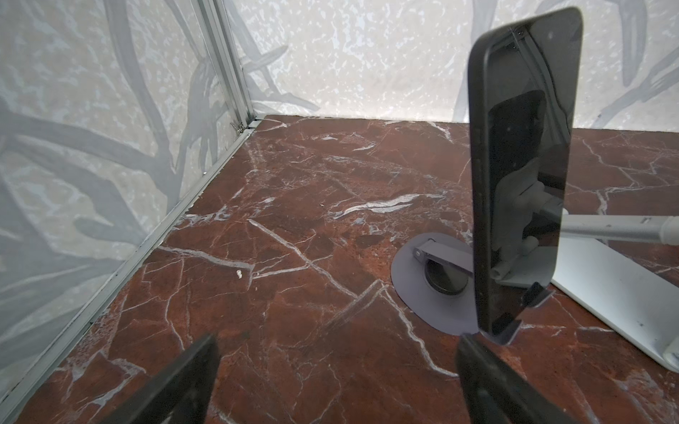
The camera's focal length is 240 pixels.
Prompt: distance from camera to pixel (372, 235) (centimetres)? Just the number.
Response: 23.6

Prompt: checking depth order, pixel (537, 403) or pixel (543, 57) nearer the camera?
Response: pixel (537, 403)

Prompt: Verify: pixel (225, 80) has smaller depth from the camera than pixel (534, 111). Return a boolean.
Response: false

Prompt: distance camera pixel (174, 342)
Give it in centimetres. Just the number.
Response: 17.8

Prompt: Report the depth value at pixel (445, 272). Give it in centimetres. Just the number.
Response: 19.7

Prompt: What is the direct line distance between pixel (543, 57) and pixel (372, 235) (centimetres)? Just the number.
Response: 16.7

